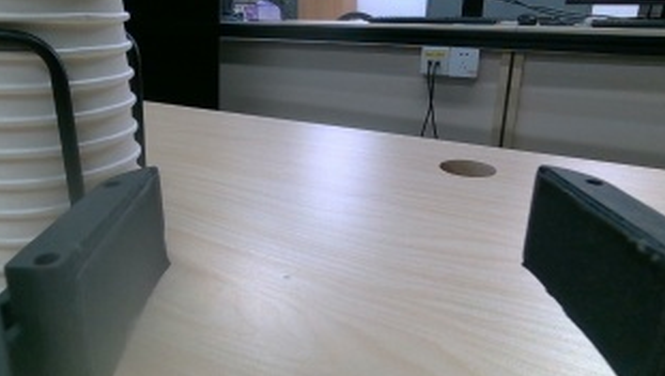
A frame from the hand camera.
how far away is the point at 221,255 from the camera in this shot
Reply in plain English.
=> Looks like 10.6 in.
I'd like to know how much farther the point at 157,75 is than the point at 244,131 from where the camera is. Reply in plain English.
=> 29.9 in more distance.
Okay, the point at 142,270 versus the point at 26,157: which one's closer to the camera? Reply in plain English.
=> The point at 142,270 sits closer.
